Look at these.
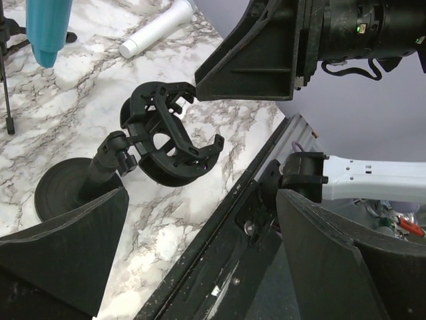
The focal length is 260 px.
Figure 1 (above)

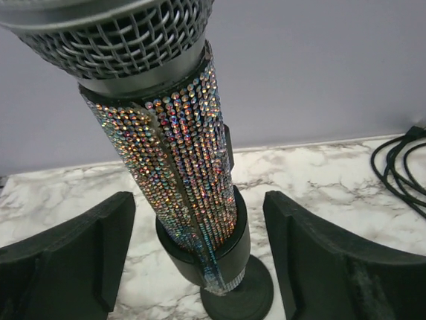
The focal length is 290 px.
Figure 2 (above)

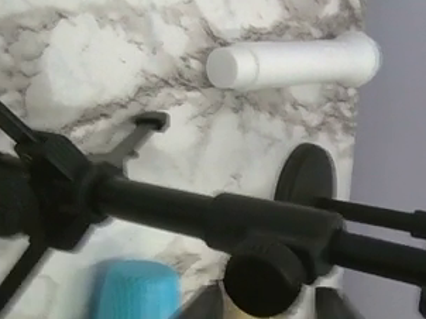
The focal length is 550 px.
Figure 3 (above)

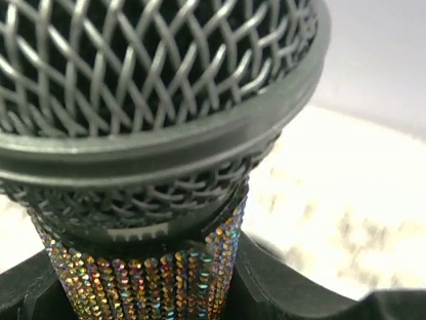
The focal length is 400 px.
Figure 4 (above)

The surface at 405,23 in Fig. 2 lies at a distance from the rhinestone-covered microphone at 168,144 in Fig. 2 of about forty-four centimetres.
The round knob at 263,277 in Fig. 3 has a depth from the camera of thirteen centimetres.
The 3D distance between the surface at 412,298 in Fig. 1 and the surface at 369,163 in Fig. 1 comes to forty-one centimetres.
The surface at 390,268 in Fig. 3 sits fourteen centimetres from the camera.
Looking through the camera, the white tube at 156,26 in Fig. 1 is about fifty-one centimetres away.
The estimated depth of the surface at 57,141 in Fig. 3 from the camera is nineteen centimetres.
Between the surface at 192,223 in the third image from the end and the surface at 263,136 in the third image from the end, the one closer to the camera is the surface at 192,223 in the third image from the end.
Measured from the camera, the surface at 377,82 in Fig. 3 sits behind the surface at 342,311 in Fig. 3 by fifty-one centimetres.
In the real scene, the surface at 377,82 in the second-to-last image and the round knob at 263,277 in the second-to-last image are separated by fifty-four centimetres, point to point.
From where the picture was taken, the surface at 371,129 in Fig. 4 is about sixty-four centimetres away.
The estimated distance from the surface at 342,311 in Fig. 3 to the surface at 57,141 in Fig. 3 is eleven centimetres.
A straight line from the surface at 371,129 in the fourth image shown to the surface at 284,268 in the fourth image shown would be fifty-nine centimetres long.
